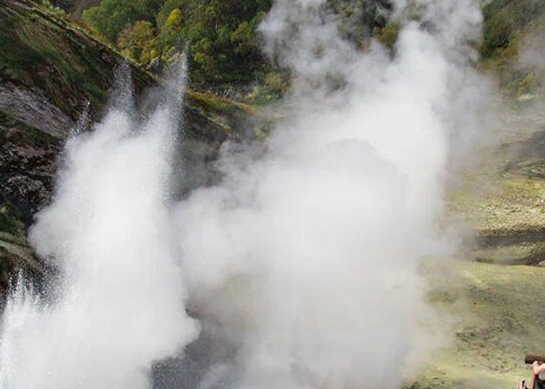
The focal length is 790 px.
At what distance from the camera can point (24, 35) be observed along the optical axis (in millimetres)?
22198

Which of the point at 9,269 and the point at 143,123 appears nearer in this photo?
the point at 9,269

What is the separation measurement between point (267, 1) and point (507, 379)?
49343mm

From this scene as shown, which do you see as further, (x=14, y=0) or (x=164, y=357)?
(x=14, y=0)

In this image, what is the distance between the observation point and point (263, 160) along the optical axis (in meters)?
22.4

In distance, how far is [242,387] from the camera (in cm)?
1191

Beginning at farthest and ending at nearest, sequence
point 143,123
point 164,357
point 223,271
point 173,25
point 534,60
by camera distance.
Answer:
1. point 173,25
2. point 534,60
3. point 143,123
4. point 223,271
5. point 164,357

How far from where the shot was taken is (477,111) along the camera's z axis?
128 feet

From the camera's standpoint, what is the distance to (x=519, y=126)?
43.6 m

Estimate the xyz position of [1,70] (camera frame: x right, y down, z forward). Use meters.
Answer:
(-6.62, -3.01, 19.68)

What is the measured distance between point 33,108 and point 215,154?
6.50 m

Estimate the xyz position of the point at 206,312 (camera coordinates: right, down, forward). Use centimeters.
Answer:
(-122, 218, 1442)

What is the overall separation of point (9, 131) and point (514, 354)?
1178cm

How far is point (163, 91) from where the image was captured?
27.3m

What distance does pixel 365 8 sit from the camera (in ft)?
138

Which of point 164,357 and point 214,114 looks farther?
point 214,114

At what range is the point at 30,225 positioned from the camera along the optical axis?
52.1 ft

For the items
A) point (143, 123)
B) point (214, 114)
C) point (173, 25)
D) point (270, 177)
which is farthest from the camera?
point (173, 25)

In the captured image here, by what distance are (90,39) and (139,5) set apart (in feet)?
183

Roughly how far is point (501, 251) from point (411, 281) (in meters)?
5.75

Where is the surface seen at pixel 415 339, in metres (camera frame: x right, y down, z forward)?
(2.65, 2.69, 14.44)

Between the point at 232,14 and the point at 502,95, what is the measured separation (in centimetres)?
2196

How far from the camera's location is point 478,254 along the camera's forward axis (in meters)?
21.4
